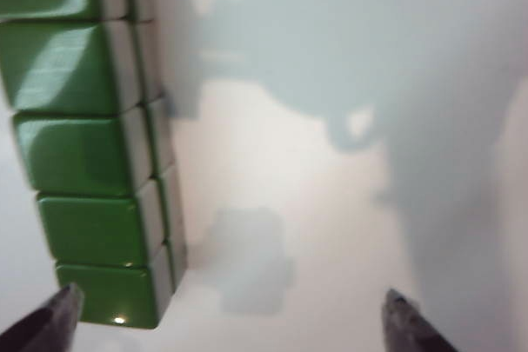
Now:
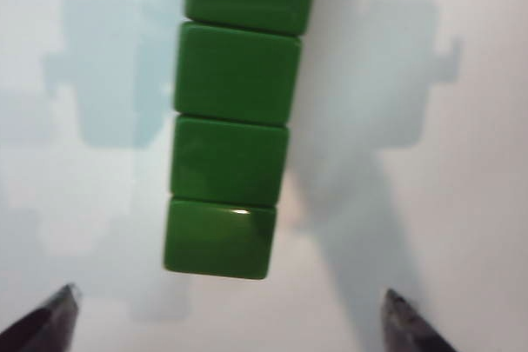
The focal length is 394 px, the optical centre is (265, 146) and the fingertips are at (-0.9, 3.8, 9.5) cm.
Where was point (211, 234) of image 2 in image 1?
[98, 292]
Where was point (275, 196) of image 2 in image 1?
[142, 259]
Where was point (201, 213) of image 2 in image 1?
[84, 275]
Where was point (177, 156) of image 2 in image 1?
[48, 228]
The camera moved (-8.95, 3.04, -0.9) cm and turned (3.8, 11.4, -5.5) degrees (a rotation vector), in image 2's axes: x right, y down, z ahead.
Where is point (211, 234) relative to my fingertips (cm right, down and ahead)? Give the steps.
Same point in image 1: (98, 292)
Lens distortion: small
Corrected for the turn = (98, 292) rotated by (-3.8, -11.4, 5.5) degrees = (-29, 319)
Disparity in x = -29 - 211 = -240 px
Pixels from centre = -29 - 265 = -294 px
Depth = (focal length * move right - pixels from centre * move ahead) / disparity = (394 * (-8.95) - (-294) * (-0.9)) / (-240) = (-3526.3 - 264.6) / (-240) = -3790.9 / (-240) = 15.8 cm
Right of the camera = (x - centre x) * depth / focal length = (211 - 265) * 15.8 / 394 = -2.2 cm
Down from the camera = (y - centre y) * depth / focal length = (234 - 146) * 15.8 / 394 = 3.5 cm
From the fingertips = (right, down, depth) - fingertips = (-2.2, 3.5, 15.8) - (-0.9, 3.8, 9.5) = (-1.3, -0.3, 6.3) cm
Between the fingers? no
